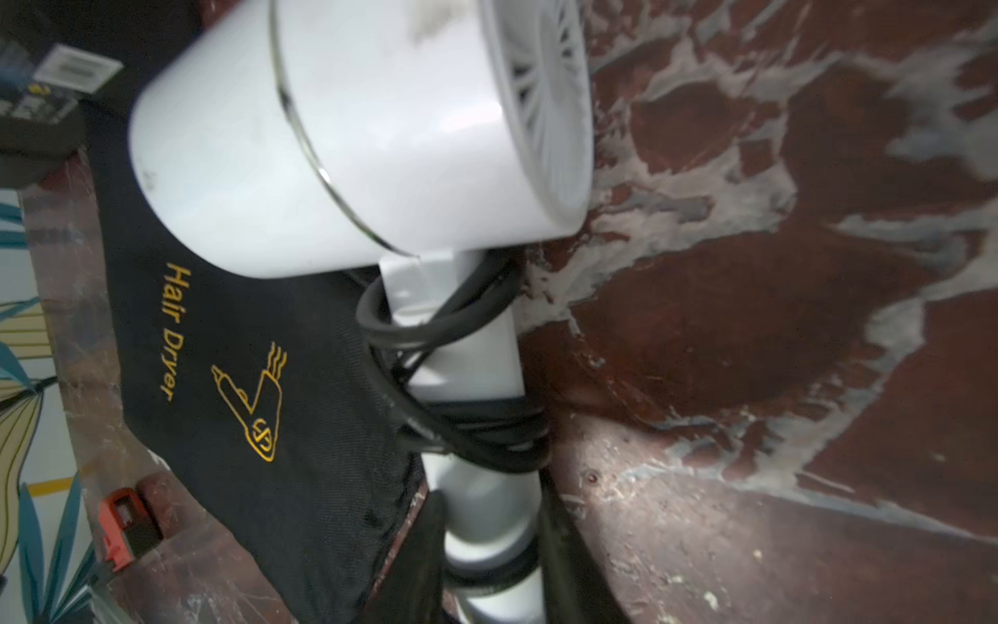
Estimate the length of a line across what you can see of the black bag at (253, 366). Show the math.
Actual span: about 24.0 cm
Opposite edges: (95, 187), (397, 530)
Apparent span = sqrt((397 - 95)^2 + (530 - 187)^2) = 457 px
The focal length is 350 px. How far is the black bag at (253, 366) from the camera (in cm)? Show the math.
Depth = focal length * actual span / apparent span = 350 * 24.0 / 457 = 18.4 cm
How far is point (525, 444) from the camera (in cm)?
8.7
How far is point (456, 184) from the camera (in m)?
0.063
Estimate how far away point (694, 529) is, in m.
0.107
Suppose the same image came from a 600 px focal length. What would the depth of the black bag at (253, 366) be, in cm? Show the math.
Depth = focal length * actual span / apparent span = 600 * 24.0 / 457 = 31.5 cm
